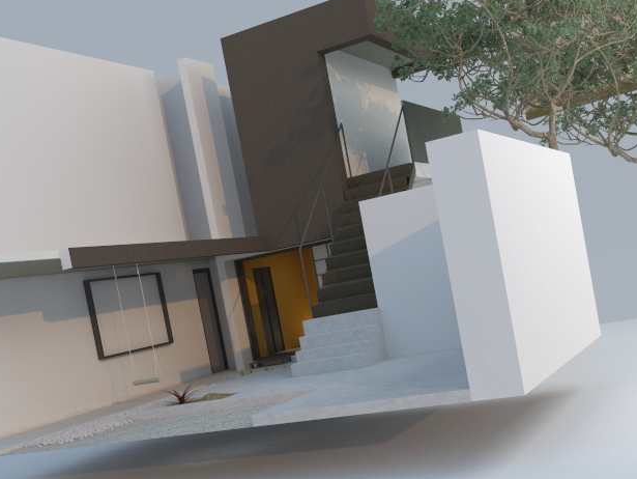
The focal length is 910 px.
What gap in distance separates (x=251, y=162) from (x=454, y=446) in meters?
7.95

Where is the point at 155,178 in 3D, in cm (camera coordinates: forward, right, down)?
(1689, -297, -110)

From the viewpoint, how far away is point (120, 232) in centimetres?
1564

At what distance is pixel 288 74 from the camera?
51.8 ft

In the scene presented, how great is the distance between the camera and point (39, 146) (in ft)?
46.9

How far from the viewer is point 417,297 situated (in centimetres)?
1263

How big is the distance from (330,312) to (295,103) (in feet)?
13.5

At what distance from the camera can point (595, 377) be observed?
40.9 ft

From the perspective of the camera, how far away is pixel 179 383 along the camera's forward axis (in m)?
16.2

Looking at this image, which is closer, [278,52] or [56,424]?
[56,424]

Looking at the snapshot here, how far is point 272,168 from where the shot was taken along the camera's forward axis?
52.4ft

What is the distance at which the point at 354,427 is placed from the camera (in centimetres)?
1200

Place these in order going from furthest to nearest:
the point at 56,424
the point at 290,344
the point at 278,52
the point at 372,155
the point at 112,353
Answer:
the point at 290,344 → the point at 372,155 → the point at 278,52 → the point at 112,353 → the point at 56,424

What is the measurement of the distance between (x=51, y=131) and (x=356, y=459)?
7.86 metres

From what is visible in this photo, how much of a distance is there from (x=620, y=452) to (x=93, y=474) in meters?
7.23

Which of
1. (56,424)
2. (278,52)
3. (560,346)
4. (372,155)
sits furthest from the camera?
(372,155)

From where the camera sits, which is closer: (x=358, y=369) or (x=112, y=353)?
(x=358, y=369)

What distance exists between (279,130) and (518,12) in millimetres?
4583

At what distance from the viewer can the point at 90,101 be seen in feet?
51.4

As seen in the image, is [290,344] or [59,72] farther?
[290,344]

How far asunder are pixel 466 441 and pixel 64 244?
7554 mm

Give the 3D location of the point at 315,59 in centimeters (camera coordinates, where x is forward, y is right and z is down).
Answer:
(1556, -5, -296)

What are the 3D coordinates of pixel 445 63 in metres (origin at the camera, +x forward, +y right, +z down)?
(14.32, 1.94, -2.66)
